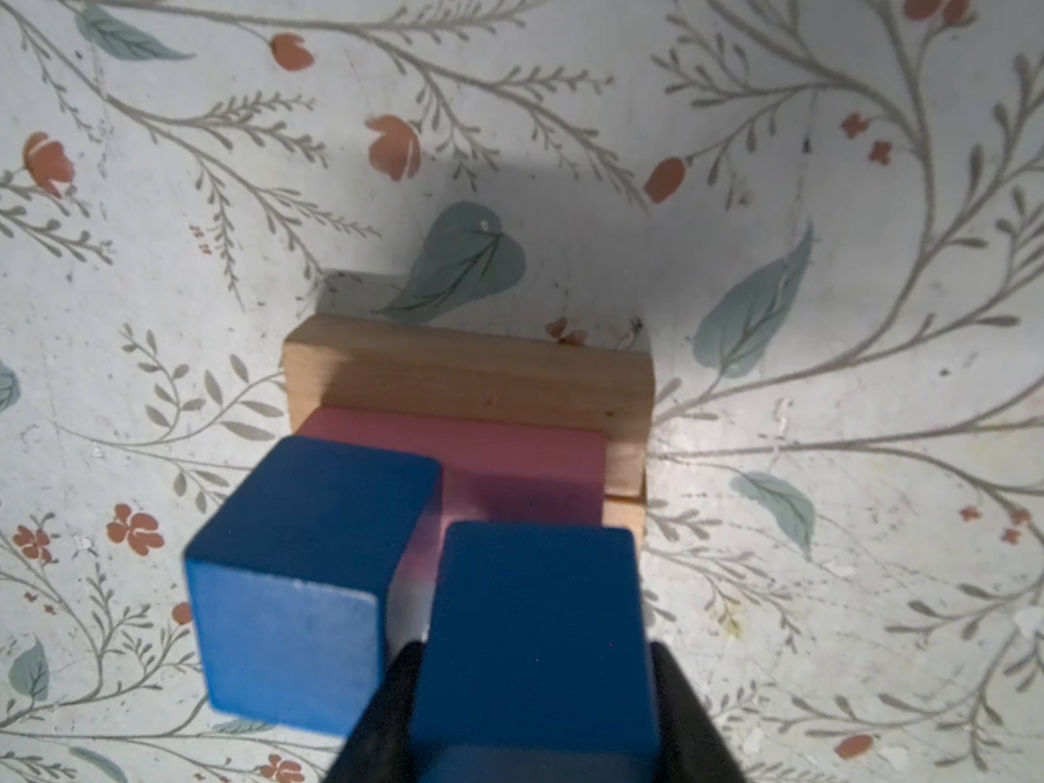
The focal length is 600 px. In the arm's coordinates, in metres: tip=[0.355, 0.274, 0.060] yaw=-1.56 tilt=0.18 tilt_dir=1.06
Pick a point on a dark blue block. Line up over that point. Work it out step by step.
Dark blue block: at (292, 559)
Where the gripper would land: (530, 675)
Error right in the image ≈ -0.033 m
Error up in the image ≈ 0.023 m
Image right, in the arm's axes = (cos(yaw), sin(yaw)) = (cos(-1.56), sin(-1.56)) = (0.011, -1.000)
Image up, in the arm's axes = (-sin(yaw), cos(yaw)) = (1.000, 0.011)
Move = error right × image right + error up × image up = -0.033 × (0.011, -1.000) + 0.023 × (1.000, 0.011) = (0.023, 0.033) m
New position = tip + move = (0.355, 0.274) + (0.023, 0.033) = (0.378, 0.307) m
Distance to move = √(0.023² + 0.033²) = 0.040 m
Lined up before moving (within 0.02 m)? 0.040 ≥ 0.02, so no
